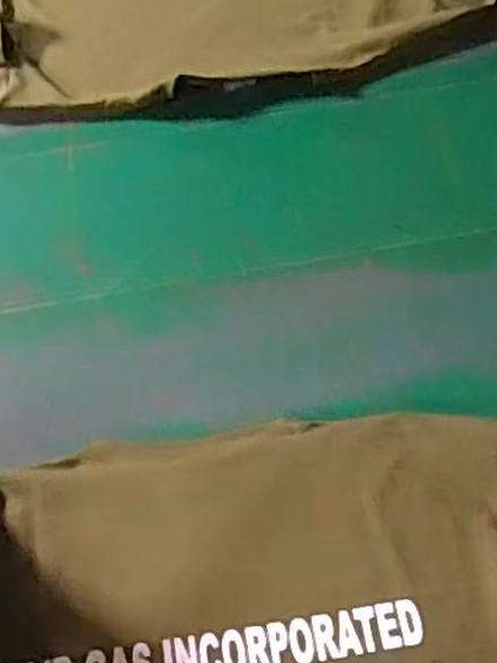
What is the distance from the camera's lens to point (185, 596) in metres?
0.516

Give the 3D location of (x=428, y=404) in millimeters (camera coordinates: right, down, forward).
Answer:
(137, 56, 618)

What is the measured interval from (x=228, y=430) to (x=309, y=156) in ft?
0.922

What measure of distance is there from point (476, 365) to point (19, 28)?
616 mm

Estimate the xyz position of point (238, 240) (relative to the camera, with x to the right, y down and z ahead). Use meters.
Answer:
(-0.009, -0.077, 0.698)

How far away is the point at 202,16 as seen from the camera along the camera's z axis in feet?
2.928

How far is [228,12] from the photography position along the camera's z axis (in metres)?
0.891

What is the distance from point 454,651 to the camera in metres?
0.492

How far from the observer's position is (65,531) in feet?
1.776

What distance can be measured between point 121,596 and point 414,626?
189 mm

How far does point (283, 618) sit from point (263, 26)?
61.4cm

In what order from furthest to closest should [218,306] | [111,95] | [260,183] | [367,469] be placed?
[111,95]
[260,183]
[218,306]
[367,469]

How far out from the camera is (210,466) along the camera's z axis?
56.4cm

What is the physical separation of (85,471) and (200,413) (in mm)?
101

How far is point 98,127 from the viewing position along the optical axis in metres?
0.768

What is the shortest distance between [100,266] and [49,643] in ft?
1.025

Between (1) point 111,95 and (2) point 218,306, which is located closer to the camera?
(2) point 218,306

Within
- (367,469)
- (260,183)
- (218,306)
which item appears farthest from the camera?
(260,183)

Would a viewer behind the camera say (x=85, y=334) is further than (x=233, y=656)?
Yes

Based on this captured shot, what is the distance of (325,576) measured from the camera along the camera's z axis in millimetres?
522

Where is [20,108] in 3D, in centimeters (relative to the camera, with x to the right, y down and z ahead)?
(-22.4, -21.8, 80.6)

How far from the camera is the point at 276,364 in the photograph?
63.5 cm
